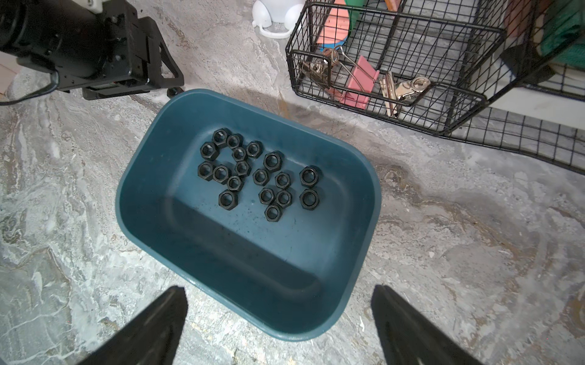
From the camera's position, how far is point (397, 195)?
23.4 cm

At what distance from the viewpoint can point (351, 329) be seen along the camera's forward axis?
211 mm

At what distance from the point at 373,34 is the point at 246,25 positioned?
19.3 centimetres

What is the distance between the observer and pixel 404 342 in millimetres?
73

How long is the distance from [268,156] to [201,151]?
0.294ft

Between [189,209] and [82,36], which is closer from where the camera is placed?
[82,36]

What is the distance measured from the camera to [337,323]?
0.21 m

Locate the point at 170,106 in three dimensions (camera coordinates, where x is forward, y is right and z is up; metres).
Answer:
(0.228, -0.124, 0.076)

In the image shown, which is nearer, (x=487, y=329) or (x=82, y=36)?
(x=82, y=36)

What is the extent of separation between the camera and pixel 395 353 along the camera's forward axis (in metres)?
0.08

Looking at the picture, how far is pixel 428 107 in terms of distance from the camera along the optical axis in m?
0.25

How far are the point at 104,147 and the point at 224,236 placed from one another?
0.24m

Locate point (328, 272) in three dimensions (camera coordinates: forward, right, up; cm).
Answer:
(22.0, 5.0, -9.2)

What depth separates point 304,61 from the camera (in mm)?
239

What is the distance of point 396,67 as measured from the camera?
0.27 metres

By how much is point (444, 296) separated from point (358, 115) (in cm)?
20.5

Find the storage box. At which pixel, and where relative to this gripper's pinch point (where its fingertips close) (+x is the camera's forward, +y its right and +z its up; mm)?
[142, 195], offset (141, -161, 34)

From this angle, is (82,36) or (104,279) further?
(104,279)
